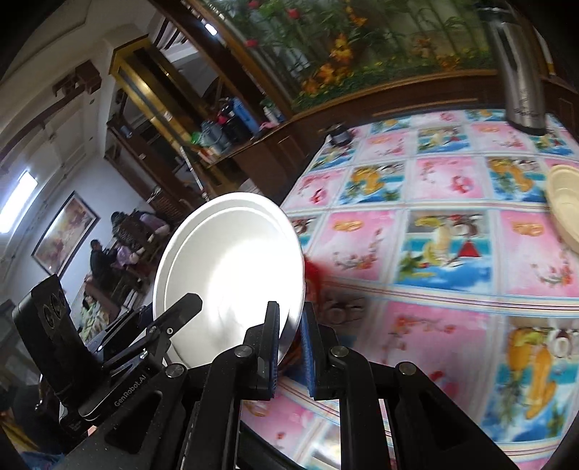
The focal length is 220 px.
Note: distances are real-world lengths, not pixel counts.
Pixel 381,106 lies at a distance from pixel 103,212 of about 4994 mm.
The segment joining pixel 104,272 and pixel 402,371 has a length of 4072 mm.
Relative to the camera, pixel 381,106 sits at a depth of 1000 mm.
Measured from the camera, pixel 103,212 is 3439 mm away.
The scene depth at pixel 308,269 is 274 mm.
